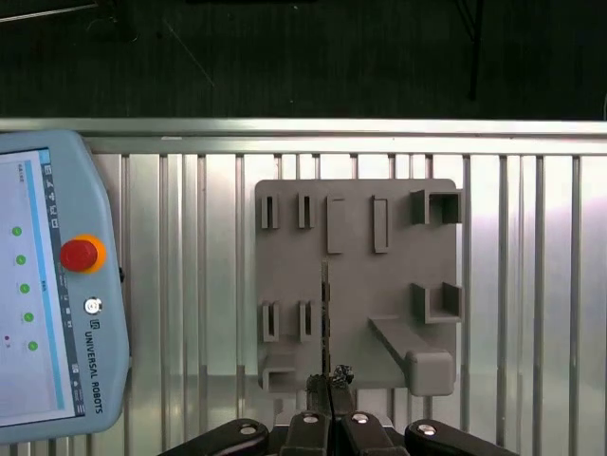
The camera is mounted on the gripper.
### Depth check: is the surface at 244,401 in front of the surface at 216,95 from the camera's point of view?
Yes.

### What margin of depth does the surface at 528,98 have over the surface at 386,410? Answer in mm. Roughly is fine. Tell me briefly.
I'd say 822 mm.

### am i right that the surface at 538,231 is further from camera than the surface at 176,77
No.

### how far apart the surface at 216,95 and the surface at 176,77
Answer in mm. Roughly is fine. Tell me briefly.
Roughly 140 mm in a straight line.

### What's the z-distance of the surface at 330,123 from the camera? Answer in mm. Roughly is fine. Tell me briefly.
Maybe 389 mm.

